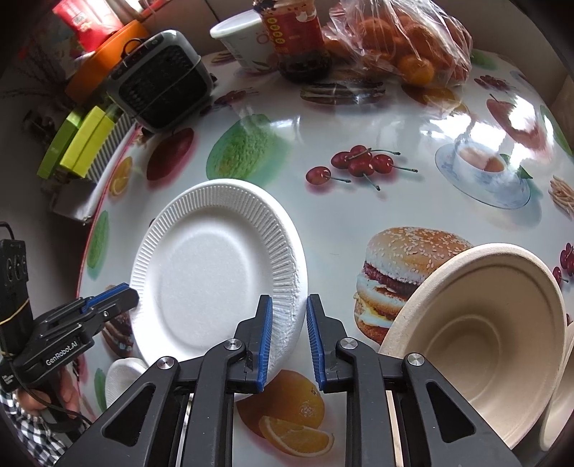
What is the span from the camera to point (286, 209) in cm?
16.5

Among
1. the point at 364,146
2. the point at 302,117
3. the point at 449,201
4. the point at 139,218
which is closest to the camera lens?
the point at 449,201

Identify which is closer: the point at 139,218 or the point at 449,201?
the point at 449,201

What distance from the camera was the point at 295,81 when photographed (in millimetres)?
213

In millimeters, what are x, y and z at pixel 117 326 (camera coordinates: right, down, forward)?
(-201, 97, 193)

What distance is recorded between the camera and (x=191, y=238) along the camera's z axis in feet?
0.575

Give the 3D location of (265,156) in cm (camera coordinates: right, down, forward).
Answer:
(-1.9, -7.9, 18.7)

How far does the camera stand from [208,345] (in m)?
0.144

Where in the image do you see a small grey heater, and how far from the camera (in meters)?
(161, 86), 0.190 meters

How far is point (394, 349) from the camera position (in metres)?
0.077

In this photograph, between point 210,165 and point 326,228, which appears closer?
point 326,228

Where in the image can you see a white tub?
(248, 40)

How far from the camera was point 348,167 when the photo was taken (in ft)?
0.527

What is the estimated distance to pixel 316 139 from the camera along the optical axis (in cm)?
17.7

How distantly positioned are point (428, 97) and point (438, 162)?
0.094 meters

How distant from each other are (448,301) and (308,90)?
0.236 meters

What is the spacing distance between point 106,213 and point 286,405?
350 millimetres

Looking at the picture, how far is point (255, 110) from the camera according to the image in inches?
8.41

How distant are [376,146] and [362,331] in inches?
5.58

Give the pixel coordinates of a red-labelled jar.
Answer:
(298, 36)

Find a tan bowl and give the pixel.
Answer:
(481,323)
